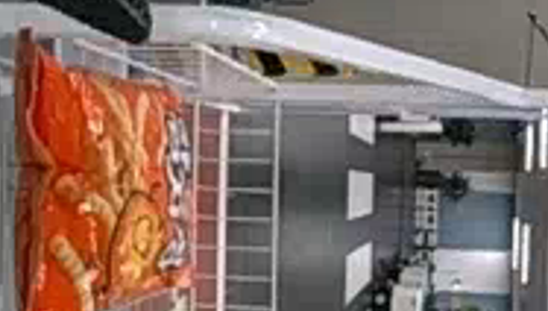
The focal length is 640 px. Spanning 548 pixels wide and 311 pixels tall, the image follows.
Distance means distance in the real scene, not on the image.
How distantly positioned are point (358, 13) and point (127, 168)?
1.97 meters

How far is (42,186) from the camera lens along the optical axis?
0.35 m

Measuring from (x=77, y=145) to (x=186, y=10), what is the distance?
0.09 meters

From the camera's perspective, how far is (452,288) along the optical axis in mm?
11751

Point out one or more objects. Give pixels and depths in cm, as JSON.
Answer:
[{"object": "orange bag", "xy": [101, 200], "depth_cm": 36.6}]

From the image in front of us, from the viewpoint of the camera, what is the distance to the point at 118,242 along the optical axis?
0.38 meters

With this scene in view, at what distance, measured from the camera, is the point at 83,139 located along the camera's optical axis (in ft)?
1.18

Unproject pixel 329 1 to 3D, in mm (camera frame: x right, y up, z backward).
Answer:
(205, 541, -2283)

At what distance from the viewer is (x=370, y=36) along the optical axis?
223.2 cm

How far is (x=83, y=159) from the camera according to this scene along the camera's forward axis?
1.177ft

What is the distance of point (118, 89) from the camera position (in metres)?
0.41

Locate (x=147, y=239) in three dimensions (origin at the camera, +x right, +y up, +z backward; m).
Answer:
(-0.076, -0.053, -0.417)

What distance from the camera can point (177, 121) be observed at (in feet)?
1.59
